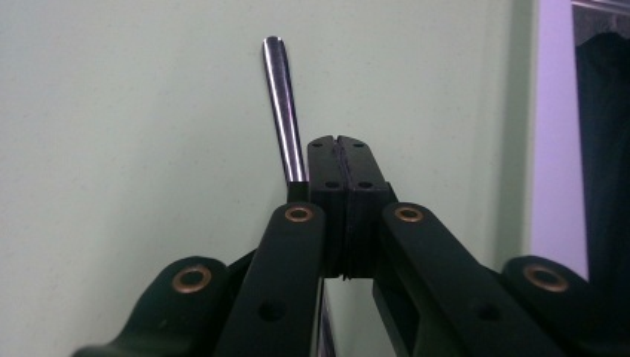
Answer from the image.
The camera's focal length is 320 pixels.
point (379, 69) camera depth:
144 mm
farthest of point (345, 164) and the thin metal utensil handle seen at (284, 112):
The thin metal utensil handle seen at (284, 112)
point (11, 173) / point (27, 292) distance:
47 mm
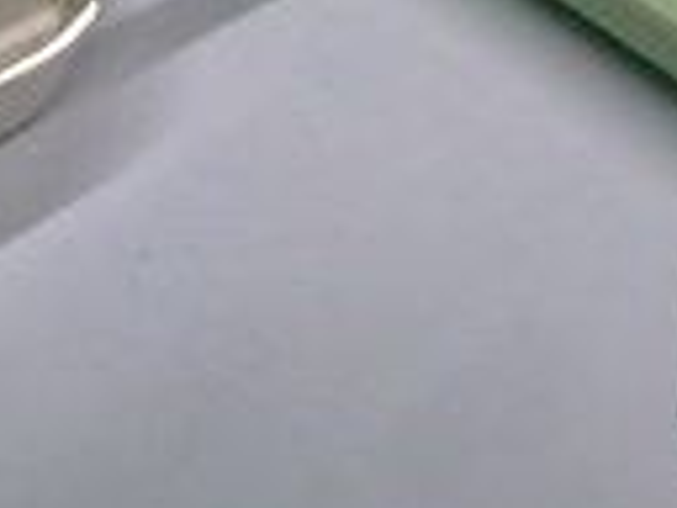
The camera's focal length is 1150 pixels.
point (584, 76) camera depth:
201 mm
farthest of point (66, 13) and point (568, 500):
Point (66, 13)
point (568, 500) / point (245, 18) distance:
98 mm
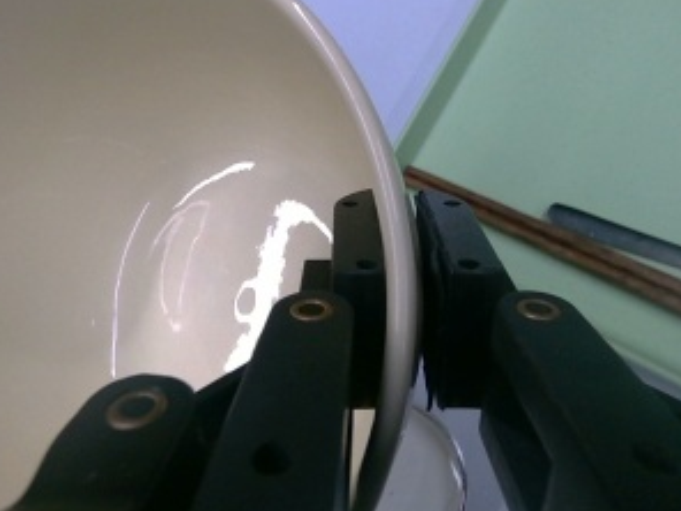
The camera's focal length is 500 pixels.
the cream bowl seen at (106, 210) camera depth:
169 mm
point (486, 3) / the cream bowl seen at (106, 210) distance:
191 mm
